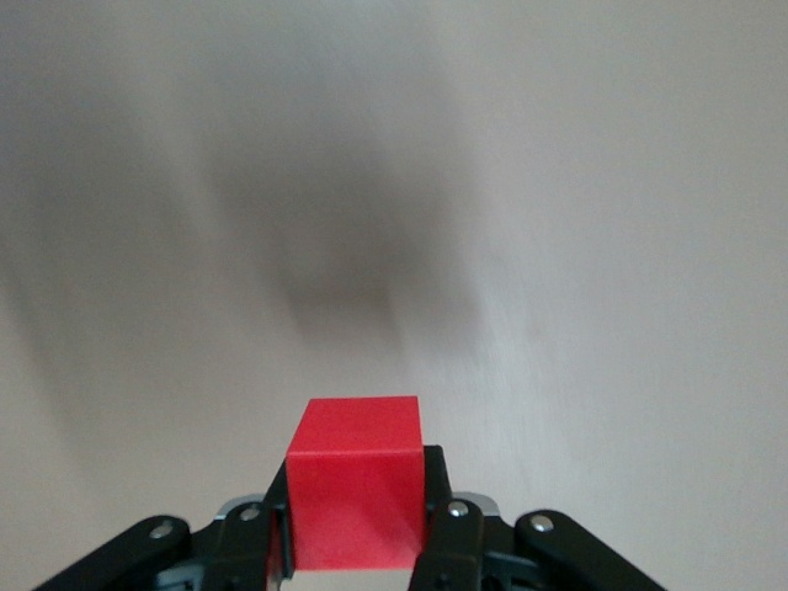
Tell me how wide the red cube is. Measure in centimeters. Just the number.
Answer:
3.5
